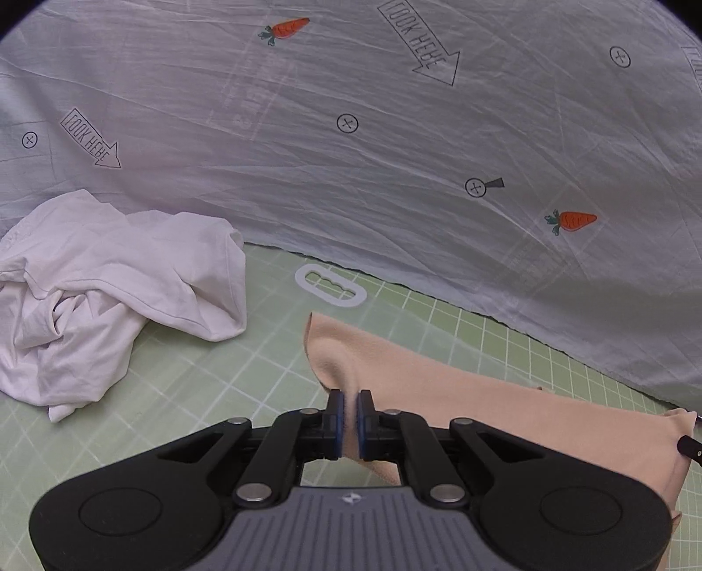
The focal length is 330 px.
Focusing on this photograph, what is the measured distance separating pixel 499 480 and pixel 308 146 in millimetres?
454

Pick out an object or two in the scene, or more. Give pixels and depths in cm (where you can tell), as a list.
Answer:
- crumpled white garment (109, 281): 27.9 cm
- green grid mat (219, 374): 30.5 cm
- peach cloth (504, 409)

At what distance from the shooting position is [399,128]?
0.372m

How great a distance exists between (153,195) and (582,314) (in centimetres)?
70.0

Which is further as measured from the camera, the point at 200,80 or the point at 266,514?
the point at 200,80

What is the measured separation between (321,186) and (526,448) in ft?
1.427

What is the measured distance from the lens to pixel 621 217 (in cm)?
31.2

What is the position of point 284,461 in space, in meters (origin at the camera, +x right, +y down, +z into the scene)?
(-0.016, 0.034, 0.072)

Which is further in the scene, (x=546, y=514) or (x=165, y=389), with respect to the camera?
(x=165, y=389)

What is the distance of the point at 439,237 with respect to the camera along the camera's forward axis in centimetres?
44.2

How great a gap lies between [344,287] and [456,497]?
384mm

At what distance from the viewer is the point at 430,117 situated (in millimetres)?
351

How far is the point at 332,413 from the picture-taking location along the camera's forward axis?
0.110m

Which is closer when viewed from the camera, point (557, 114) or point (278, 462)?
point (278, 462)

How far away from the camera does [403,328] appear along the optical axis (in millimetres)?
397

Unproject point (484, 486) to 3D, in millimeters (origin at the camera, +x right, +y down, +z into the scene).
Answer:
(32, 40, 67)

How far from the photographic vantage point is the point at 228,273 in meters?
0.320

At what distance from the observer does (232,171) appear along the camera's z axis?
0.431m
